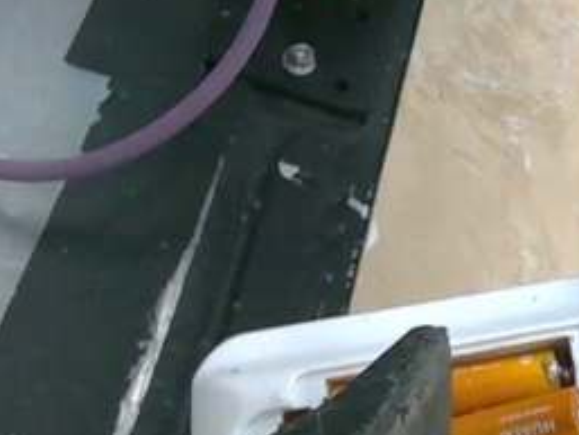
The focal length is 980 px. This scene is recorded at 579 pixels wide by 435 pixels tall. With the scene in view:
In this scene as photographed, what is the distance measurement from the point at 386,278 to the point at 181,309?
0.249ft

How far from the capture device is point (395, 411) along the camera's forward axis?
0.339 feet

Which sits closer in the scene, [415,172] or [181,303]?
[181,303]

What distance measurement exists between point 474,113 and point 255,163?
100 mm

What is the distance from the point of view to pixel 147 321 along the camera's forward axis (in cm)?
36.5

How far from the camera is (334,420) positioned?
4.08 inches

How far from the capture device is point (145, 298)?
1.207ft

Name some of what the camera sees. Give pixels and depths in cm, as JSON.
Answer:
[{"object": "black mounting rail", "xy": [210, 185], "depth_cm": 39.2}]

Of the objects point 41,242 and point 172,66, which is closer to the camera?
point 41,242

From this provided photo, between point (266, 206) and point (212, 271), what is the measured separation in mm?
34

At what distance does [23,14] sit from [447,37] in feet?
0.564

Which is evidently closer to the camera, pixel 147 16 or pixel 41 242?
pixel 41 242

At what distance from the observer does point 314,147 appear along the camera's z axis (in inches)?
16.09

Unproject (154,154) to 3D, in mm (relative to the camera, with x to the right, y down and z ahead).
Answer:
(-47, -24, 394)

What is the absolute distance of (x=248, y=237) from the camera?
0.387m

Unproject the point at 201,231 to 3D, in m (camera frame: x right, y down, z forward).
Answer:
(-0.030, 0.005, 0.384)

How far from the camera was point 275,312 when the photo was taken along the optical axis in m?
0.375

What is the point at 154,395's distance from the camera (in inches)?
13.94
